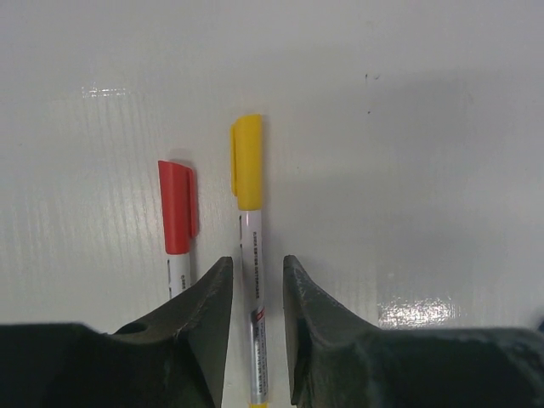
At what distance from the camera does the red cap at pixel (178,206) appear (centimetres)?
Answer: 15 centimetres
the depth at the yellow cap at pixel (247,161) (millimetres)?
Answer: 146 millimetres
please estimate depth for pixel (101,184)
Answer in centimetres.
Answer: 15 centimetres
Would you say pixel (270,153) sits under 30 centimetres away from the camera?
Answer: yes
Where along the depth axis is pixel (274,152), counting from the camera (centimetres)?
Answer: 15 centimetres
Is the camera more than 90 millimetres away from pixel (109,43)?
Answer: yes
